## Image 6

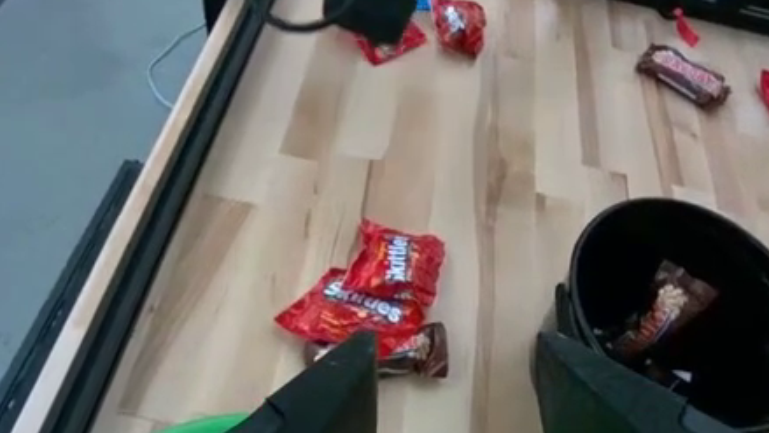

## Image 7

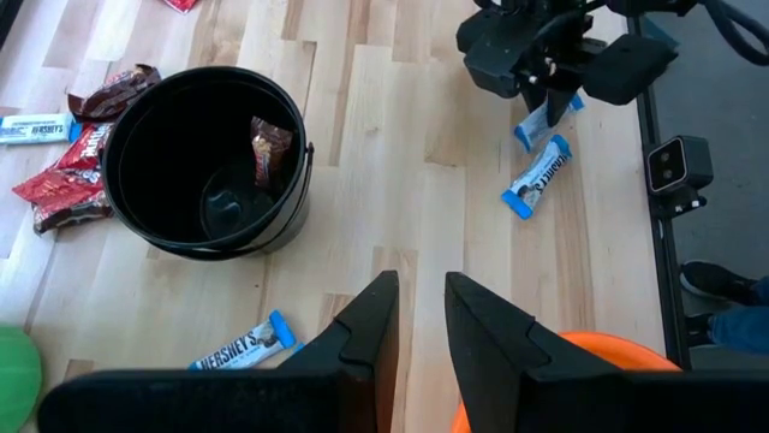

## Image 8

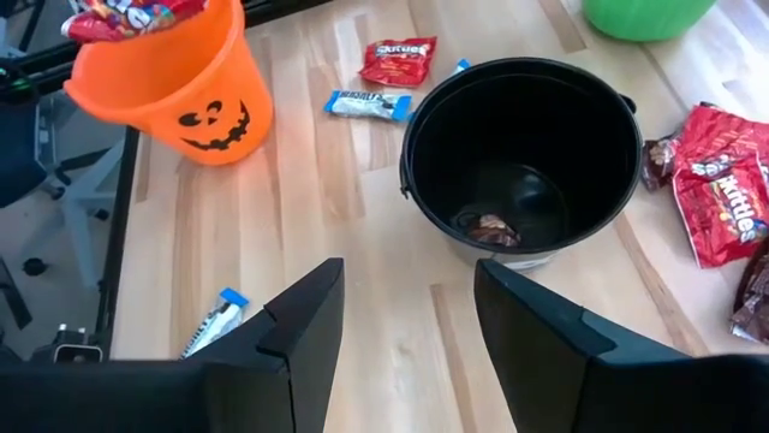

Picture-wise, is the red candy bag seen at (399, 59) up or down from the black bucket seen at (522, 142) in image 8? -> up
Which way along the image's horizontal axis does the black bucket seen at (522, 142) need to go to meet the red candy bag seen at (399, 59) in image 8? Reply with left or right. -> left
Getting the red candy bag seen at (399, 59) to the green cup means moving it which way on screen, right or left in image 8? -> right
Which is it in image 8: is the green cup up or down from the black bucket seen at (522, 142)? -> up
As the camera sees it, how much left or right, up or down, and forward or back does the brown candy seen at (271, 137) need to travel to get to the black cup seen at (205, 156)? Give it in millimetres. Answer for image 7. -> left: 78 mm, down: 9 mm, forward: 45 mm
